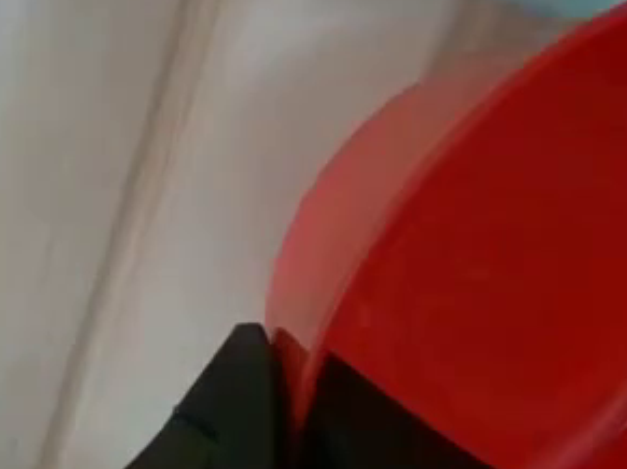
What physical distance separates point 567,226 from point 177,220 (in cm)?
8.1

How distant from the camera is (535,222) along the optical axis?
0.139 m

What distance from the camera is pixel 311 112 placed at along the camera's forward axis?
15.8 centimetres

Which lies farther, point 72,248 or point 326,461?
point 72,248

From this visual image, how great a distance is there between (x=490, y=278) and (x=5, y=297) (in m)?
0.107

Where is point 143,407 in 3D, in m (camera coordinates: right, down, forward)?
(-0.042, 0.043, 0.169)

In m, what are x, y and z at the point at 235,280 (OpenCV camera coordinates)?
(-0.019, 0.011, 0.165)

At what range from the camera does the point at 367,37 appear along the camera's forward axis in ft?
0.511

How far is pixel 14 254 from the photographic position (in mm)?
153

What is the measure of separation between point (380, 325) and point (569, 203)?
4.3 centimetres

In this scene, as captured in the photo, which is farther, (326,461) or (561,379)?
(561,379)

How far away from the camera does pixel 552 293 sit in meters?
0.146

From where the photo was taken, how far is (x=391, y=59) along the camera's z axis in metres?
0.158

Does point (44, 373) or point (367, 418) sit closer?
point (367, 418)

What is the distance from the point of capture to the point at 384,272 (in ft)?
0.437

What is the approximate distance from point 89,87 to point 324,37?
0.171 ft

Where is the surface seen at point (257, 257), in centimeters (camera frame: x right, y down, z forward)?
(-1.4, 0.5, 16.4)

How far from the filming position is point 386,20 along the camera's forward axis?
0.156 metres

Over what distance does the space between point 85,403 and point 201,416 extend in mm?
104

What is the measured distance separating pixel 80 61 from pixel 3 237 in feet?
0.144

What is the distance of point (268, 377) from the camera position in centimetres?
8.6
